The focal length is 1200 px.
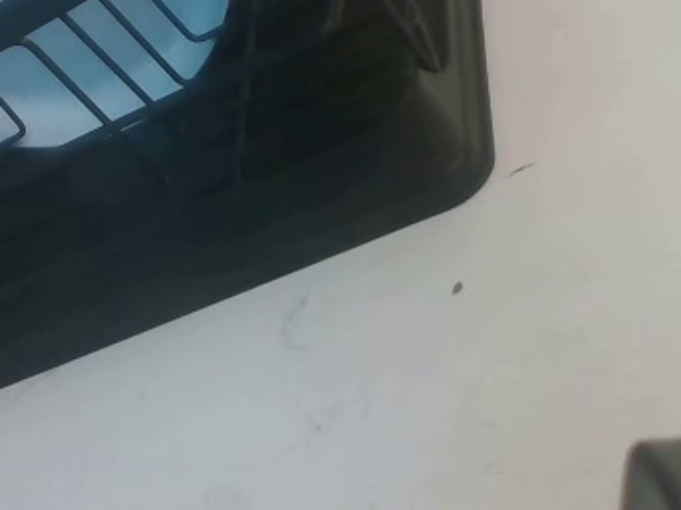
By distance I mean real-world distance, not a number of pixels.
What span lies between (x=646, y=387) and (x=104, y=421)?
0.604 feet

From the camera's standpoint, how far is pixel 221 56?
46.1cm

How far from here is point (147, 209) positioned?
414 millimetres

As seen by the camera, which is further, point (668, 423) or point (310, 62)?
point (310, 62)

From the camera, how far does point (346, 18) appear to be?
1.311ft

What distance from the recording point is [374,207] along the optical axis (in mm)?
379

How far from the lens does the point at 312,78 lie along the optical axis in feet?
1.328

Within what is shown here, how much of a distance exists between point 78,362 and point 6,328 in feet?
0.099

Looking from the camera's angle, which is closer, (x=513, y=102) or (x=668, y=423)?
(x=668, y=423)

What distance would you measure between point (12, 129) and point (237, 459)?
0.199 m

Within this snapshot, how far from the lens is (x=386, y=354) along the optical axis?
34.7cm

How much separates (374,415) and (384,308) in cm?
4.0

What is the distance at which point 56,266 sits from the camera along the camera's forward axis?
1.397ft

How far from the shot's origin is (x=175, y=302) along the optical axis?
409mm

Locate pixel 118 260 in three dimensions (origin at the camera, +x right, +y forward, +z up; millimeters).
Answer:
(-77, 412, -2)

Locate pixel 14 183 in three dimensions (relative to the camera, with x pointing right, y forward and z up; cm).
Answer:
(-13.4, 48.6, 3.0)

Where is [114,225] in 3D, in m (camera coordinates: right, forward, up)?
(-0.080, 0.422, 0.011)

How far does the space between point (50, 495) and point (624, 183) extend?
204 mm

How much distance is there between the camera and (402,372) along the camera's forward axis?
339 mm

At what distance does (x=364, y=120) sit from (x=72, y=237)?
0.127 m
